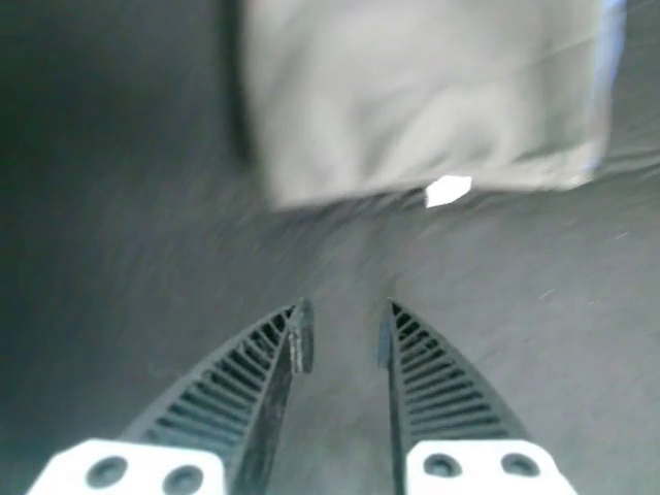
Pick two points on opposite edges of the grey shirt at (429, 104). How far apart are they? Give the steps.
Physical size ~ 20.2 cm
Endpoints: (245, 104), (611, 104)
Size in pixels = 611 - 245 = 366 px
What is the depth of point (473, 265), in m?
0.273
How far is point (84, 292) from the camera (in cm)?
27.5
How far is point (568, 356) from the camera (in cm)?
27.8
